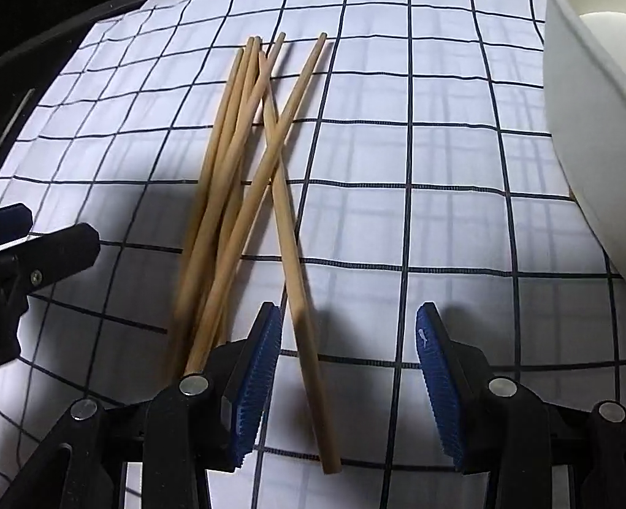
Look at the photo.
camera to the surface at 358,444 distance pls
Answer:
The depth is 5in.
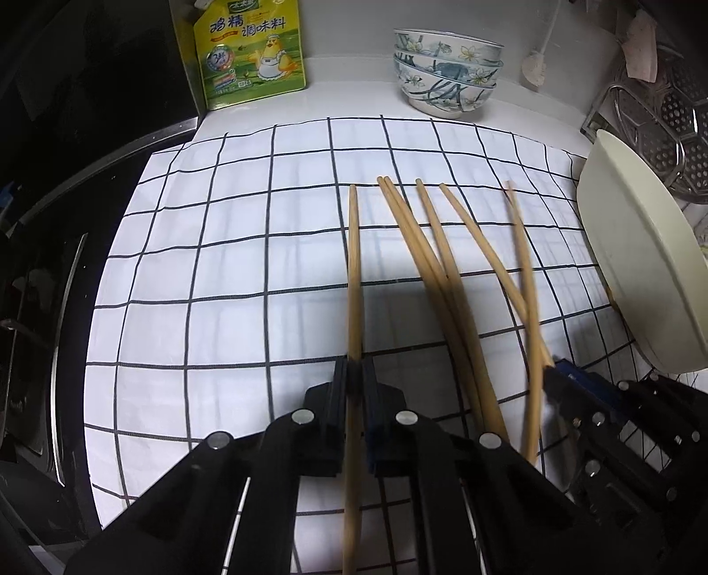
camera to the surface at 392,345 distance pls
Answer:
The depth is 5in.
